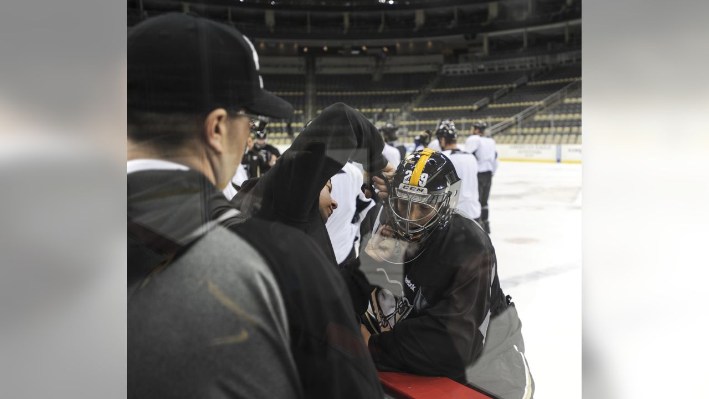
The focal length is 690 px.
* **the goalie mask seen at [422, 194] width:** 0.21 m
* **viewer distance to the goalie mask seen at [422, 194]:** 2.13 m
